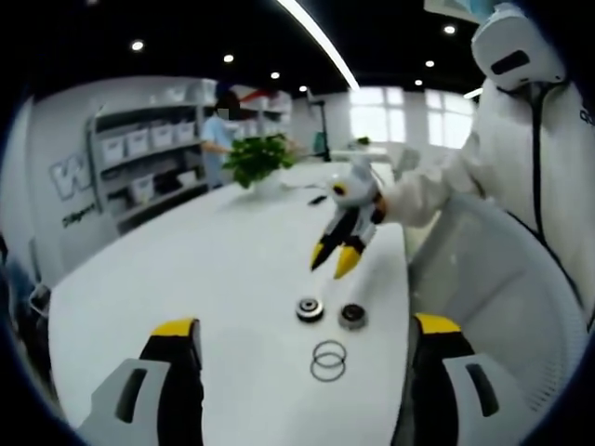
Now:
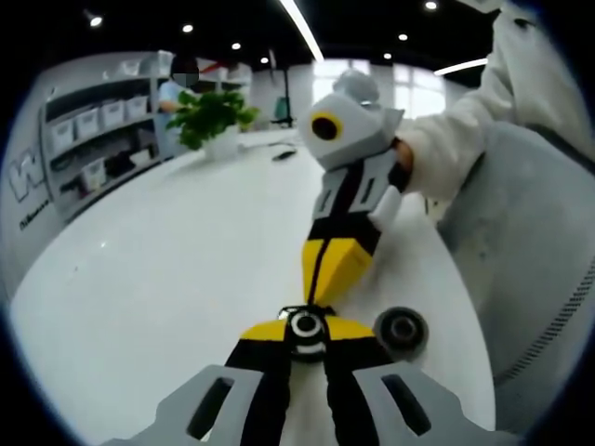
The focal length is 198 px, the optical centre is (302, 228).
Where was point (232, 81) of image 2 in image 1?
[273, 109]
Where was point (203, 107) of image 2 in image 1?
[253, 155]
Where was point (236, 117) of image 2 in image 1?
[280, 163]
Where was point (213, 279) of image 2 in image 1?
[267, 284]
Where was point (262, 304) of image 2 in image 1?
[292, 297]
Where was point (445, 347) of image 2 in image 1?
[379, 329]
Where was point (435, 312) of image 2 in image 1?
[379, 311]
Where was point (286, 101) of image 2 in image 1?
[324, 136]
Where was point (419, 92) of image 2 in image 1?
[450, 116]
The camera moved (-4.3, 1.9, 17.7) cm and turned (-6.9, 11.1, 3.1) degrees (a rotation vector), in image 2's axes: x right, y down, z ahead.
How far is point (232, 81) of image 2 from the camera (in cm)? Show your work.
In image 1: (273, 109)
Lens distortion: too large to triangulate
Depth ≈ 277.7 cm
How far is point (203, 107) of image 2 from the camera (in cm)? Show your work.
In image 1: (253, 155)
Lens distortion: too large to triangulate
Depth ≈ 52.9 cm
